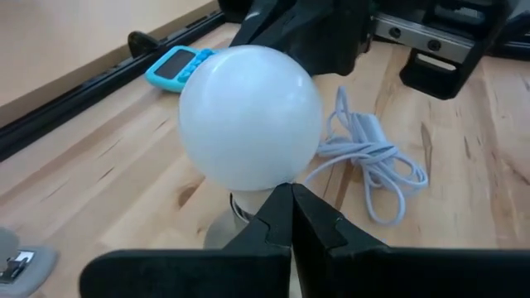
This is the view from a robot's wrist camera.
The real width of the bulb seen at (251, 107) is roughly 6.0 centimeters.
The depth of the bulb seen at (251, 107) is 10.2 centimeters.
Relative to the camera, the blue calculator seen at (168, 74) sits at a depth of 38.2 centimeters.
